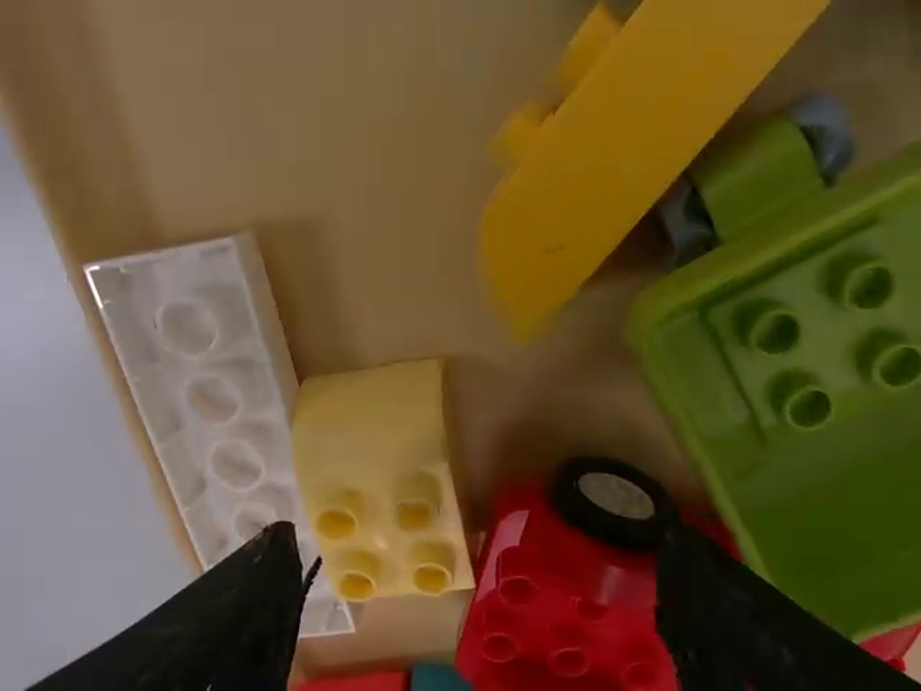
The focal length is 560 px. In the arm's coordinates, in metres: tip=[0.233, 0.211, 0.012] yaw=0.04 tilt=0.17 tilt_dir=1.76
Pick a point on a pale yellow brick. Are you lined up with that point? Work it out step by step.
Pale yellow brick: at (377, 448)
Spot straight below the gripper: (479, 444)
Offset right in the image ≈ -0.020 m
Offset up in the image ≈ 0.008 m
Image right, in the arm's axes = (cos(yaw), sin(yaw)) = (cos(0.04), sin(0.04)) = (0.999, 0.040)
Image up, in the arm's axes = (-sin(yaw), cos(yaw)) = (-0.040, 0.999)
Move = offset right × image right + offset up × image up = -0.020 × (0.999, 0.040) + 0.008 × (-0.040, 0.999) = (-0.020, 0.007) m
Goal = tip + move = (0.233, 0.211) + (-0.020, 0.007) = (0.213, 0.218) m
Length of the move = √((-0.020)² + 0.007²) = 0.021 m
Lined up (within 0.02 m)? 0.021 ≥ 0.02, so no
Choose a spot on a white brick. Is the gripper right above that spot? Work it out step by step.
White brick: at (209, 390)
Spot straight below the gripper: (479, 444)
Offset right in the image ≈ -0.058 m
Offset up in the image ≈ 0.017 m
Image right, in the arm's axes = (cos(yaw), sin(yaw)) = (cos(0.04), sin(0.04)) = (0.999, 0.040)
Image up, in the arm's axes = (-sin(yaw), cos(yaw)) = (-0.040, 0.999)
Move = offset right × image right + offset up × image up = -0.058 × (0.999, 0.040) + 0.017 × (-0.040, 0.999) = (-0.059, 0.015) m
Goal = tip + move = (0.233, 0.211) + (-0.059, 0.015) = (0.174, 0.226) m
Length of the move = √((-0.059)² + 0.015²) = 0.061 m
Lined up (within 0.02 m)? 0.061 ≥ 0.02, so no
